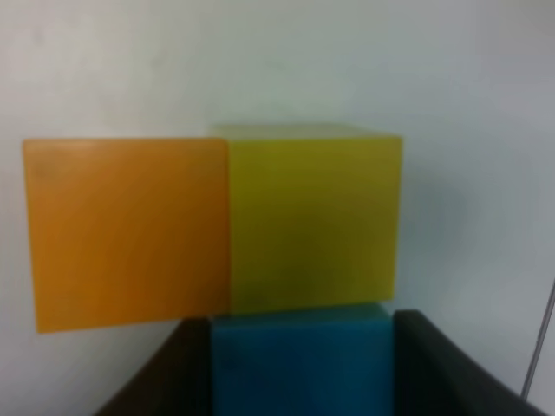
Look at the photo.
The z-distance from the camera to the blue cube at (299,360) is 11.7 cm.
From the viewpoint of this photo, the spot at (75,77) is 13.7 cm away.
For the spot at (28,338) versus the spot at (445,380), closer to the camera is the spot at (445,380).
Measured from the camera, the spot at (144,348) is 15.1 cm away.
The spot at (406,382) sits 12.0 cm from the camera.
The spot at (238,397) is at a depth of 11.6 cm.
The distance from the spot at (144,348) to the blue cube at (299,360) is 5.6 cm.
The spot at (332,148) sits 11.5 cm from the camera.
